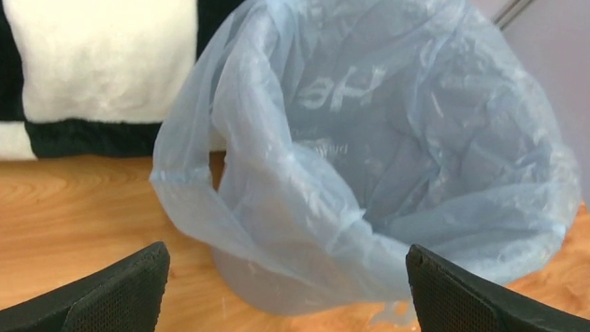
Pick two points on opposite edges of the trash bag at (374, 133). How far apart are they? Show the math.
True size ≈ 32.0 cm
Opposite edges: (154, 161), (552, 111)
Apparent size = √((552 − 154)² + (161 − 111)²) = 401 px
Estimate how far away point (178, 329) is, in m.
0.41
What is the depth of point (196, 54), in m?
0.36
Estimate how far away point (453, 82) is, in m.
0.34
